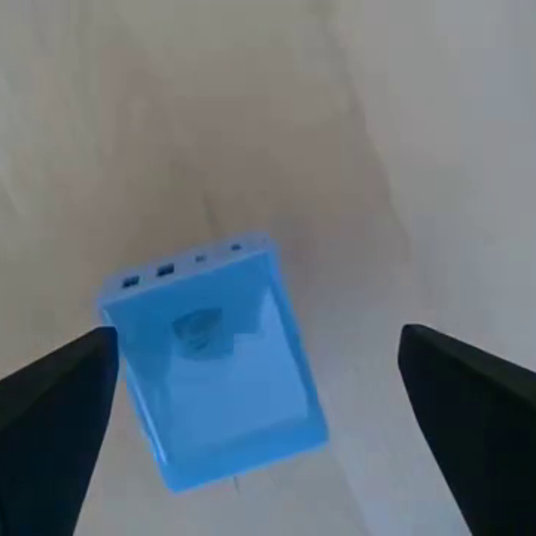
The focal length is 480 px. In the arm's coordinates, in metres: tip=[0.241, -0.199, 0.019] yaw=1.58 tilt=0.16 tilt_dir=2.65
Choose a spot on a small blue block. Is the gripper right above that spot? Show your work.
Small blue block: pixel (197, 307)
Going straight down, the gripper lands at: (261, 337)
Error right in the picture ≈ -0.016 m
Error up in the picture ≈ 0.008 m
Picture right, in the arm's axes = (cos(yaw), sin(yaw)) = (cos(1.58), sin(1.58)) = (-0.009, 1.000)
Picture up, in the arm's axes = (-sin(yaw), cos(yaw)) = (-1.000, -0.009)
Move = error right × picture right + error up × picture up = -0.016 × (-0.009, 1.000) + 0.008 × (-1.000, -0.009) = (-0.008, -0.016) m
New position = tip + move = (0.241, -0.199) + (-0.008, -0.016) = (0.233, -0.215) m
Length of the move = √((-0.008)² + (-0.016)²) = 0.018 m
Lined up (within 0.02 m)? 0.018 < 0.02, so yes
